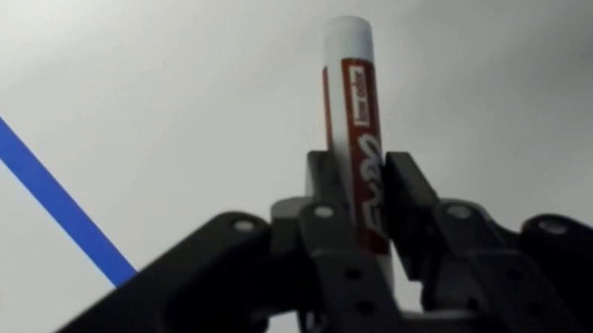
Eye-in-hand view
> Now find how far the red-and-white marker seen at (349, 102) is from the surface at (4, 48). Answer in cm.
27 cm
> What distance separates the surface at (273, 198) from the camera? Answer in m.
0.37 m
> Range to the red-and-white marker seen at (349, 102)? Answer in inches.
7 in
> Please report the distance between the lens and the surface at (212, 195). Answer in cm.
37 cm
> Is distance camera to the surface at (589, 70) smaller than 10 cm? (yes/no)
no
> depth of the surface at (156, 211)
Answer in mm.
385 mm
